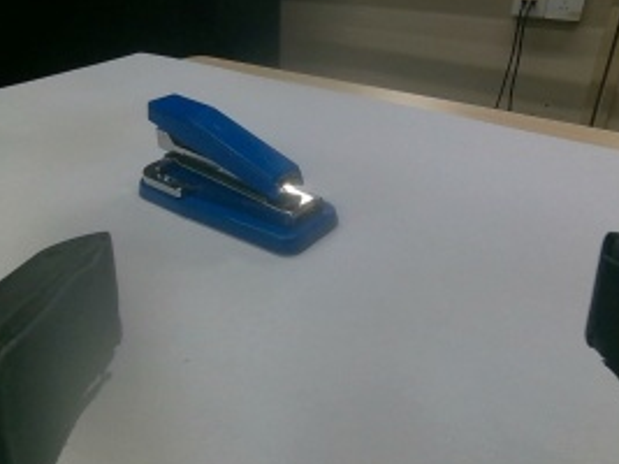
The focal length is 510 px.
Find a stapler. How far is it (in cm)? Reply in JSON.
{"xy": [221, 179], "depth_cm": 30.0}
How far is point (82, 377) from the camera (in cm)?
7.5
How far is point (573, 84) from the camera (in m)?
1.363
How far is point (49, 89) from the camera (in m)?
0.554
